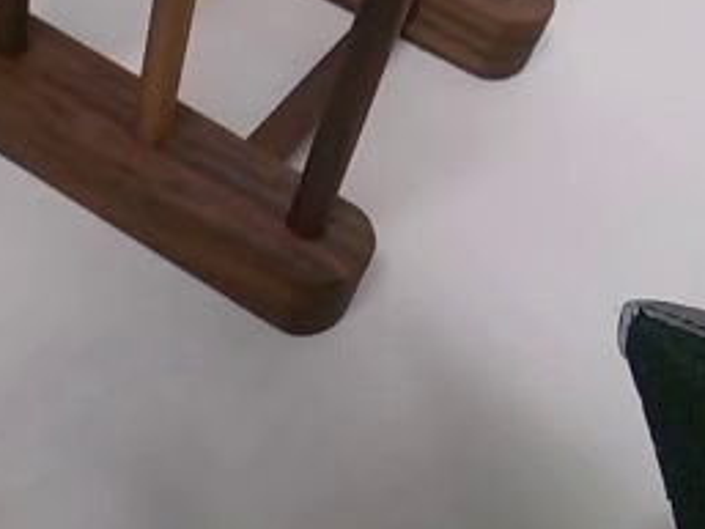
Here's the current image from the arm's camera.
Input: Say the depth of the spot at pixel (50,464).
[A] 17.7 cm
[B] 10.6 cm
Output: A
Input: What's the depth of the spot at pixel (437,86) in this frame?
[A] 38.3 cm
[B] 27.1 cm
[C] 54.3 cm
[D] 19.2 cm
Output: B
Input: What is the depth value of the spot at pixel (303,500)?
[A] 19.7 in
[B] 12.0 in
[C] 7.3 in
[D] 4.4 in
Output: C
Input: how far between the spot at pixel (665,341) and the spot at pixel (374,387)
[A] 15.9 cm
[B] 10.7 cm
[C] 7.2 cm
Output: B
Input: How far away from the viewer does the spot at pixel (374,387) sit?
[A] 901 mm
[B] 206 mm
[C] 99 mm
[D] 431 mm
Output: B
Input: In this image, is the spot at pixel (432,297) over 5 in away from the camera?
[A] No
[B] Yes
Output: B
